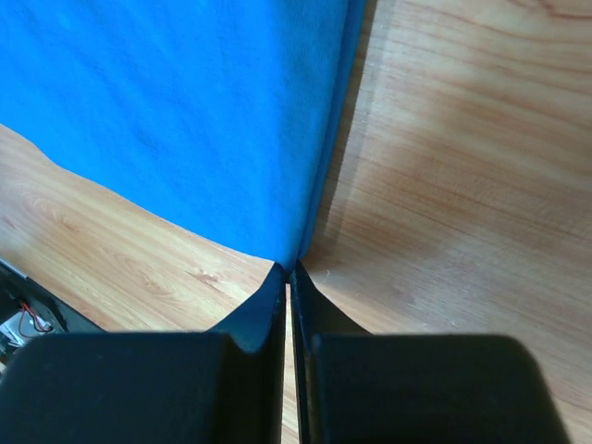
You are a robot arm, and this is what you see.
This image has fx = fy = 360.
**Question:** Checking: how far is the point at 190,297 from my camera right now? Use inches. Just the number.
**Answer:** 9

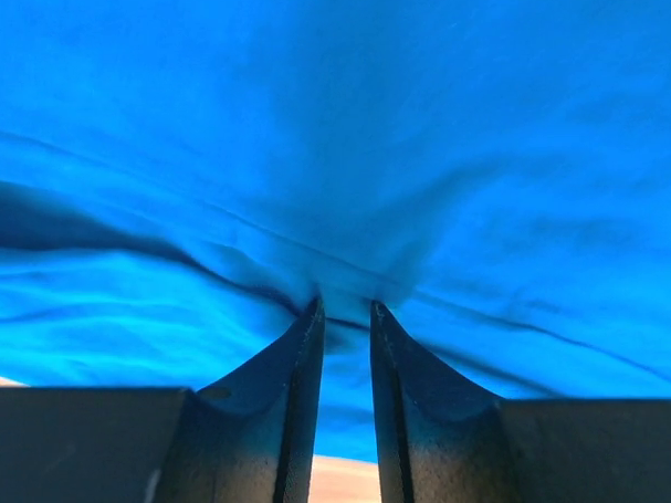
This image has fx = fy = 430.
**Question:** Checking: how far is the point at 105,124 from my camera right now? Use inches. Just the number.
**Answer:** 5

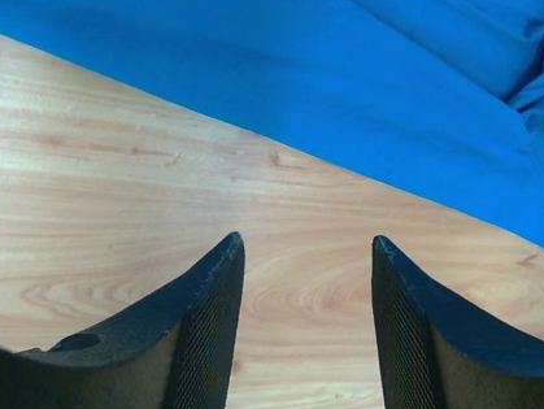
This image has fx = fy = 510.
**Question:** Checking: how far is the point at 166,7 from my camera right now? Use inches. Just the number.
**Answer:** 9

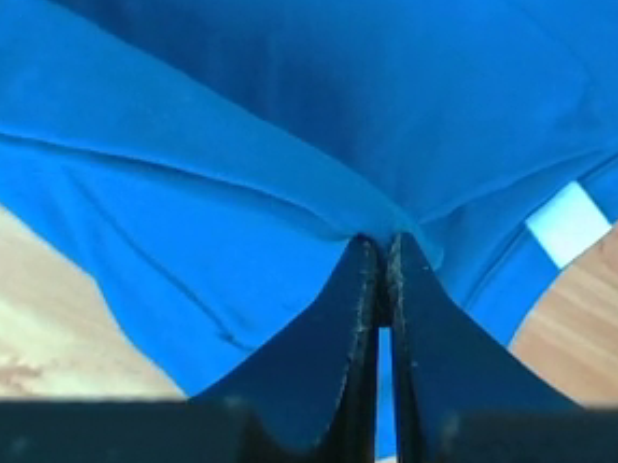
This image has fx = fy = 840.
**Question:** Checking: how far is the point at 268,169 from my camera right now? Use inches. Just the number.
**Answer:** 9

